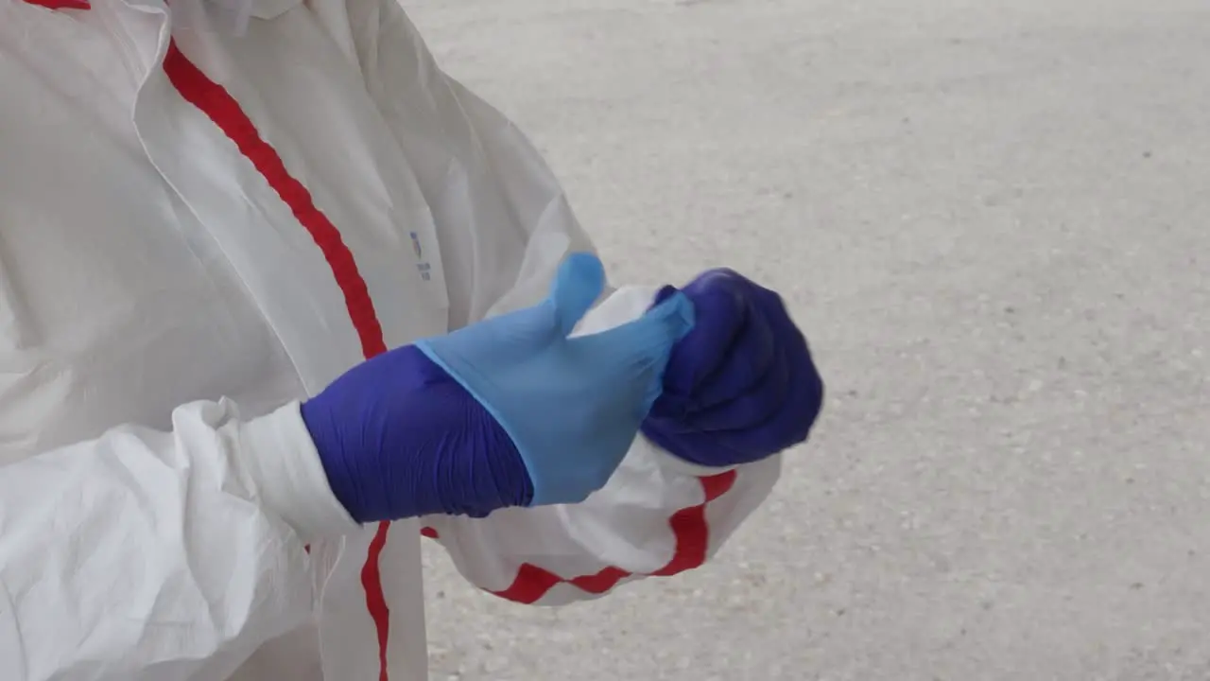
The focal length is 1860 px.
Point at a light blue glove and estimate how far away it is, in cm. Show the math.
Pixel: (565, 379)
Edges: (485, 409), (691, 326)
Apparent size = √((691 − 485)² + (409 − 326)²) = 222 px
Actual size ≈ 12.8 cm
Depth = focal length × actual size ÷ apparent size = 1860 × 12.8 ÷ 222 = 107.2 cm
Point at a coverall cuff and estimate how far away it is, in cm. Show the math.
Pixel: (292, 475)
Edges: (259, 418), (328, 535)
Apparent size = √((328 − 259)² + (535 − 418)²) = 136 px
Actual size ≈ 7.5 cm
Depth = focal length × actual size ÷ apparent size = 1860 × 7.5 ÷ 136 = 102.6 cm
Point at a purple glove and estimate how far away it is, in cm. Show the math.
Pixel: (411, 443)
Edges: (302, 404), (532, 491)
Apparent size = √((532 − 302)² + (491 − 404)²) = 246 px
Actual size ≈ 13.8 cm
Depth = focal length × actual size ÷ apparent size = 1860 × 13.8 ÷ 246 = 104.3 cm
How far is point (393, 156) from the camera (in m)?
1.335
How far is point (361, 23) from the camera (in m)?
1.366
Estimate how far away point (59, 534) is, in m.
0.968
